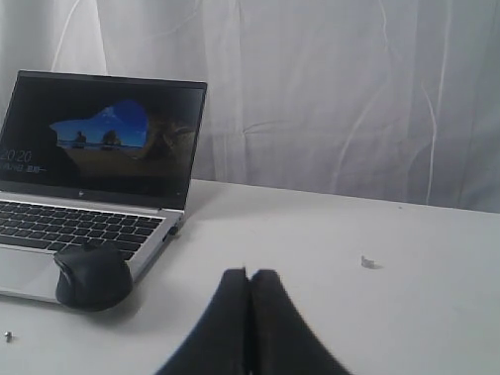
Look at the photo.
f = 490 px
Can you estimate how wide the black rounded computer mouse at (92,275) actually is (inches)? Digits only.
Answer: 2.7
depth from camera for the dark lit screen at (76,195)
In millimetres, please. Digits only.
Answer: 679
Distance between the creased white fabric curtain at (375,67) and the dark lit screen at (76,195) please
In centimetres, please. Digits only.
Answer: 48.7
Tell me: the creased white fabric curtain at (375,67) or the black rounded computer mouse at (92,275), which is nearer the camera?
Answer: black rounded computer mouse
